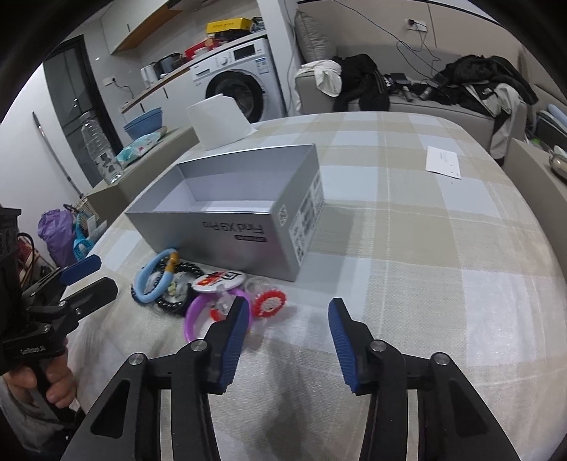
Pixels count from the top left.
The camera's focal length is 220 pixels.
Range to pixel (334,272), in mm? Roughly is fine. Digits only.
156
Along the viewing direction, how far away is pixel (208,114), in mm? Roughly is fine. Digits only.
422
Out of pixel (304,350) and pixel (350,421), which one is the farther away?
pixel (304,350)
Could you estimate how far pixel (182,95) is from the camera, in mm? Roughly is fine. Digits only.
1400
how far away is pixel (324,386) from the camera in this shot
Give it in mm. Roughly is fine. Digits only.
99
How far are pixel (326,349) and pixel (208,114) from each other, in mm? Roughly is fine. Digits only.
489
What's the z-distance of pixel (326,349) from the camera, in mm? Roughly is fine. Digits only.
116
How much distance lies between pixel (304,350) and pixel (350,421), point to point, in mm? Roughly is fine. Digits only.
53
